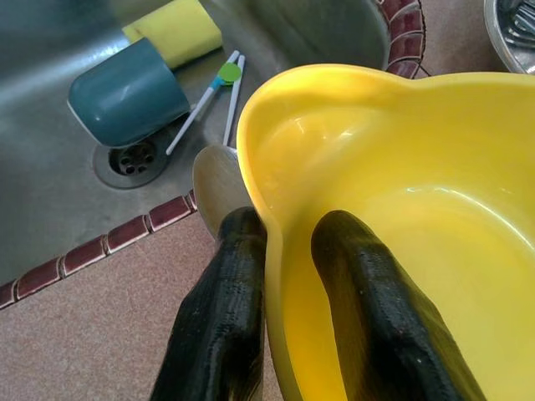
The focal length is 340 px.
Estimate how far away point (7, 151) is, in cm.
35.9
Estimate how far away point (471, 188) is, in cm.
12.5
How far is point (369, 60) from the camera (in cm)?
22.1
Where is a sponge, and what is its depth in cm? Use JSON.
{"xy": [180, 29], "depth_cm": 37.5}
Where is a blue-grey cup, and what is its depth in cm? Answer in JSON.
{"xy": [129, 95], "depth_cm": 29.8}
